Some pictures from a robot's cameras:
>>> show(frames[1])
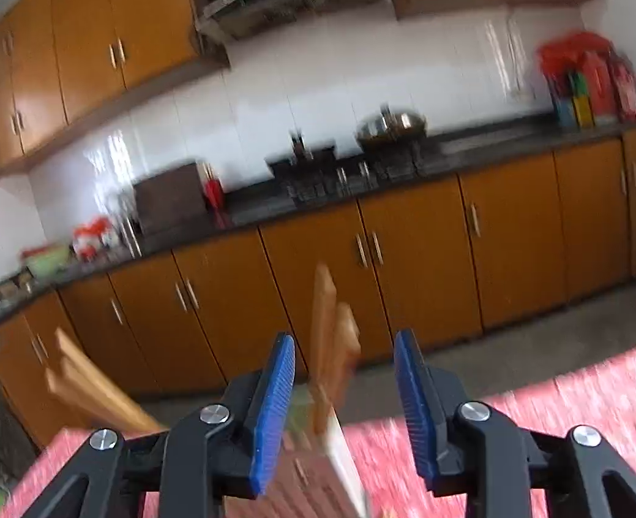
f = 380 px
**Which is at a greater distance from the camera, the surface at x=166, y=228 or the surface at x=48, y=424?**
It would be the surface at x=166, y=228.

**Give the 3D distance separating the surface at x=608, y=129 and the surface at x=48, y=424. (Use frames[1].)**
The distance is about 2751 millimetres.

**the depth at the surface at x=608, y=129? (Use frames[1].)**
Estimated at 1170 millimetres.

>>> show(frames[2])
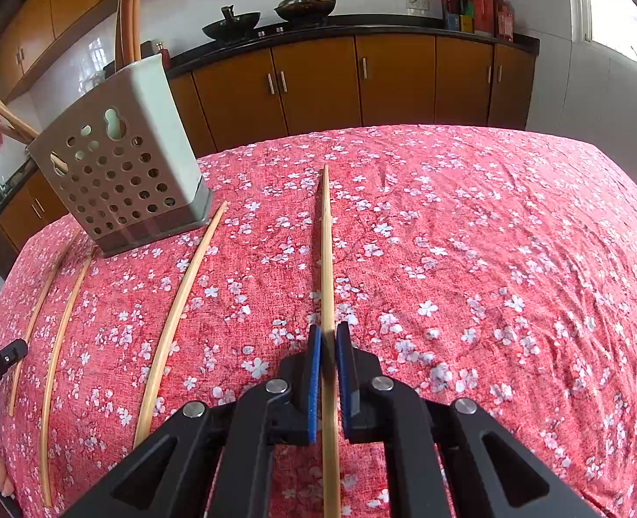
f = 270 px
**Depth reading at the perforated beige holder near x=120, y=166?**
Maybe 152 millimetres.

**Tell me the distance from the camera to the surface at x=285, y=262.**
The surface at x=285, y=262 sits about 169 millimetres away.

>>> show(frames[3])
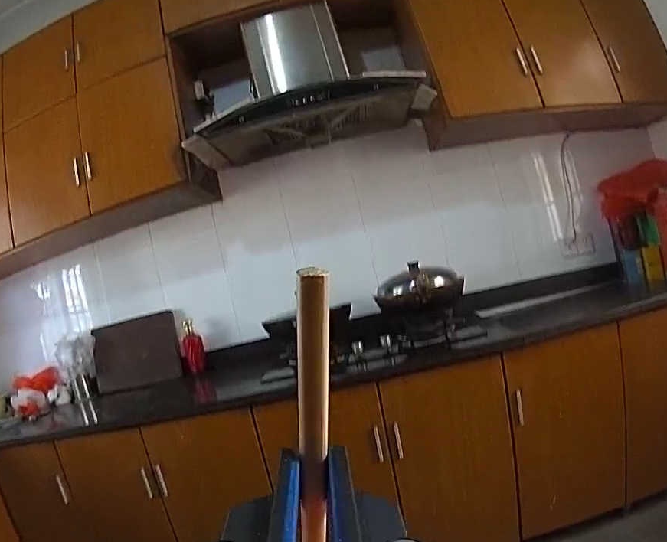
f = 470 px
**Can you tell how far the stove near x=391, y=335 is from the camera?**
Around 1570 millimetres.

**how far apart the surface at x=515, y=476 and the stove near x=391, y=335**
About 622 millimetres apart.

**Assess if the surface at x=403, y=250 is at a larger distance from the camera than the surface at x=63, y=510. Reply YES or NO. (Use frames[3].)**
YES

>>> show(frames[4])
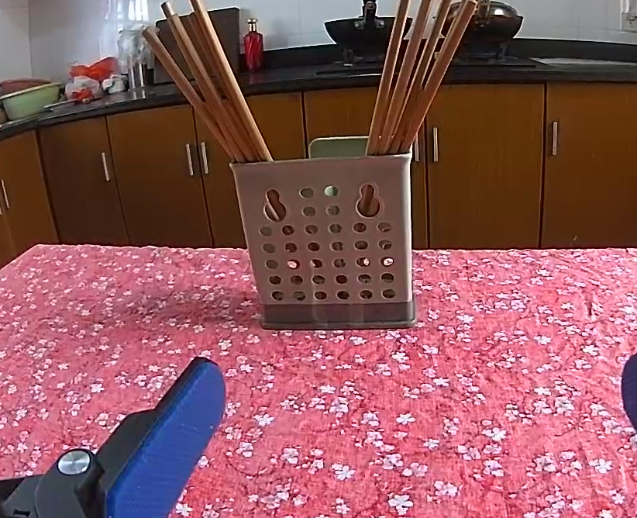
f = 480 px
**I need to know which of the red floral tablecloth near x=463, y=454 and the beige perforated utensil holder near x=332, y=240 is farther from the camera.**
I think the beige perforated utensil holder.

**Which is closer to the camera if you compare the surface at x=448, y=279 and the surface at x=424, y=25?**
The surface at x=424, y=25 is nearer the lens.

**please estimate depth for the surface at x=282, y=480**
The surface at x=282, y=480 sits about 256 millimetres away.

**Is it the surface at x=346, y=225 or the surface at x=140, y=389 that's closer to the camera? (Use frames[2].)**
Closer: the surface at x=140, y=389

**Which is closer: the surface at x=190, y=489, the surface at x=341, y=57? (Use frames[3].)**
the surface at x=190, y=489

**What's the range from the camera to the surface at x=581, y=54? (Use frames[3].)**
I'd say 1520 millimetres.

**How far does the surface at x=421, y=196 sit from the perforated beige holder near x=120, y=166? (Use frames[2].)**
Roughly 233 millimetres in a straight line.

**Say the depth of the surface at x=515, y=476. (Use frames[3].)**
Somewhere near 1300 millimetres.

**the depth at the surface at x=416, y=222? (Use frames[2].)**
Its depth is about 178 millimetres.

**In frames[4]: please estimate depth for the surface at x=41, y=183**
I'd say 1740 millimetres.

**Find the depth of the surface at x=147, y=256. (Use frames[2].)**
Maybe 197 millimetres.

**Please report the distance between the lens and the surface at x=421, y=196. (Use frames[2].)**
The surface at x=421, y=196 sits about 197 millimetres away.

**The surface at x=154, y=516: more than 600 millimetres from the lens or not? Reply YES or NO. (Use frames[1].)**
NO

